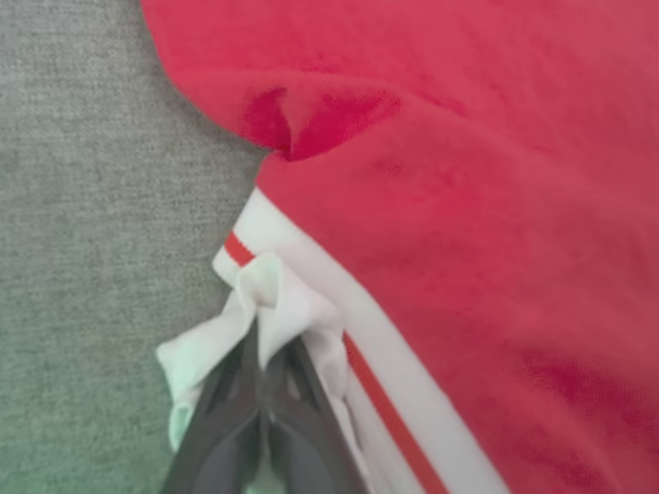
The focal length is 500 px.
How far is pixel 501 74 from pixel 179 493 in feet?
0.422

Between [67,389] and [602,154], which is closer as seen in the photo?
[67,389]

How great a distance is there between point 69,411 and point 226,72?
7.7 cm

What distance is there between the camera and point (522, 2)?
0.150 m

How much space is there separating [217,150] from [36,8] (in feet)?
0.167

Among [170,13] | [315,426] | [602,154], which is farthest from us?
[602,154]

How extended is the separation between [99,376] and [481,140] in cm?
9.9

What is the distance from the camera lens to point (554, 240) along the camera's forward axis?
0.122 meters

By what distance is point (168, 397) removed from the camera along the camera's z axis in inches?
3.72

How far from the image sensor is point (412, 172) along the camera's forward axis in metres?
0.118

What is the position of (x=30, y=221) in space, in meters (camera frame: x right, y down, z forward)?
(-0.058, -0.005, 0.092)

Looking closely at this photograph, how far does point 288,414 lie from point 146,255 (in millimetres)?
46

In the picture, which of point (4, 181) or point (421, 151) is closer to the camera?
point (4, 181)

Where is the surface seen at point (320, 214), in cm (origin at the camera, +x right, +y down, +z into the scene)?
(-0.2, -0.7, 10.8)

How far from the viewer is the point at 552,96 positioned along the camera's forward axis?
14.5 cm

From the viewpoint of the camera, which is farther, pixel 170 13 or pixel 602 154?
pixel 602 154

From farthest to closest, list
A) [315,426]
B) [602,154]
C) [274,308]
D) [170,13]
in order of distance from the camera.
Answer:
[602,154] → [170,13] → [274,308] → [315,426]

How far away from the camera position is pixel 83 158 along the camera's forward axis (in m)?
0.098

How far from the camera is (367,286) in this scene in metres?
0.109

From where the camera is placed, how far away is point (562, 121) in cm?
14.4

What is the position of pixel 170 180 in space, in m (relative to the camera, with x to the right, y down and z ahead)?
(-0.033, -0.014, 0.103)

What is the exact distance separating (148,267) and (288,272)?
28mm

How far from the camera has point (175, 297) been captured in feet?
0.323
